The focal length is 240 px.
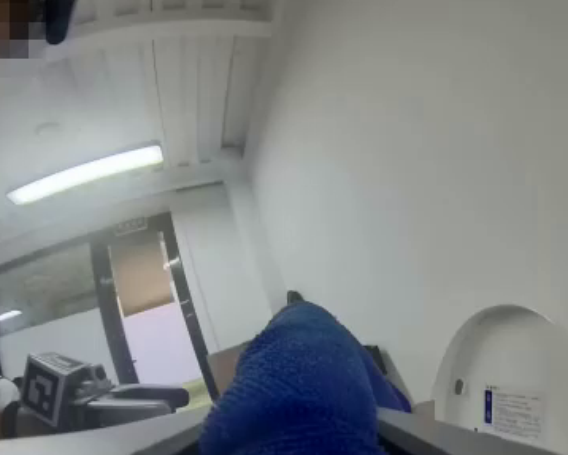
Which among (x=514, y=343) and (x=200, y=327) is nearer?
(x=514, y=343)

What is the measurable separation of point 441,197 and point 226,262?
180.3 centimetres

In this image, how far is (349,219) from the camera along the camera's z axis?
2.927ft

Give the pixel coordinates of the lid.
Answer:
[519,384]

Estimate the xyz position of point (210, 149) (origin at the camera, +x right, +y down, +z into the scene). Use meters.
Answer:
(-0.691, -0.743, 2.235)

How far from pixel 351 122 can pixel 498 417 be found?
922 millimetres

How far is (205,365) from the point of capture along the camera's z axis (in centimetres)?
187.0

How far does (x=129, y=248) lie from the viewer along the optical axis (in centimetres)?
211.4

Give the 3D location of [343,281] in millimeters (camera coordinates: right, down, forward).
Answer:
(256, 228, 987)

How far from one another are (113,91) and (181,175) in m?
0.985

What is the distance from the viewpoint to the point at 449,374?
407mm

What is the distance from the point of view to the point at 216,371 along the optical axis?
5.501ft

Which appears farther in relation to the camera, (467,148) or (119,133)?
(119,133)

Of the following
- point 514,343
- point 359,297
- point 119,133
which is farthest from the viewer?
point 119,133

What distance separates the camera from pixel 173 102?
5.447 feet

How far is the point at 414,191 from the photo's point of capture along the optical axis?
599 millimetres

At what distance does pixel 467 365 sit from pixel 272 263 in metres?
1.552

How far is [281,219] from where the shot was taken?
1496 mm
